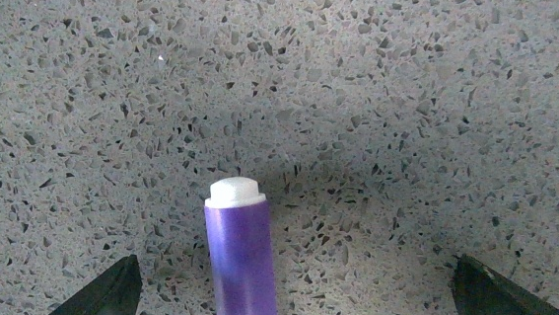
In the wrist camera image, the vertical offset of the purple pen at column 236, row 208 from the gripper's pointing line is 0.020 m up.
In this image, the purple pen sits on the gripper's left.
